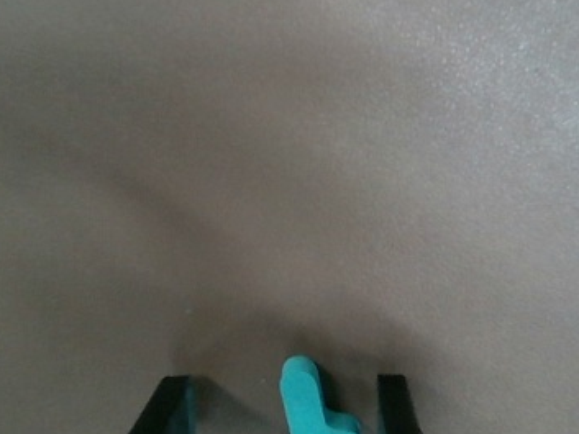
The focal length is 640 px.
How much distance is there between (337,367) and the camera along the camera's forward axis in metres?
0.157

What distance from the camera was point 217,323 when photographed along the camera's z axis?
0.156m

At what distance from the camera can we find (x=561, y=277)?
0.485 feet

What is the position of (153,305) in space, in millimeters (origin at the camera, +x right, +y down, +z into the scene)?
(-32, 21, 156)

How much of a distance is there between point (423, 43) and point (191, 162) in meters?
0.059

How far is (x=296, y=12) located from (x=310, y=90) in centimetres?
1.7

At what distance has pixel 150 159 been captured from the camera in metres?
0.147

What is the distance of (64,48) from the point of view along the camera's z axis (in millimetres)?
142

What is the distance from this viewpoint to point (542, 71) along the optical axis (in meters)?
0.136

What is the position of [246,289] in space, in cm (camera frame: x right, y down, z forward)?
(-1.0, 1.7, 15.3)

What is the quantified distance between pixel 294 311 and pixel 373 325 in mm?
19

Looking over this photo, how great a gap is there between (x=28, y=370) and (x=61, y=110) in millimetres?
65

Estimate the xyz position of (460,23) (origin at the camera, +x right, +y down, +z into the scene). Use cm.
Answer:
(3.7, -4.2, 13.5)

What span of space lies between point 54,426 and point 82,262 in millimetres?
44

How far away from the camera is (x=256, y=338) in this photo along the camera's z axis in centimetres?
15.6

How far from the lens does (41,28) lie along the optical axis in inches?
5.54

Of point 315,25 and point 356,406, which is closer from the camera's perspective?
point 315,25

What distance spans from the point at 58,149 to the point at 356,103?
6.9 centimetres

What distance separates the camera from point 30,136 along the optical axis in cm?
14.7
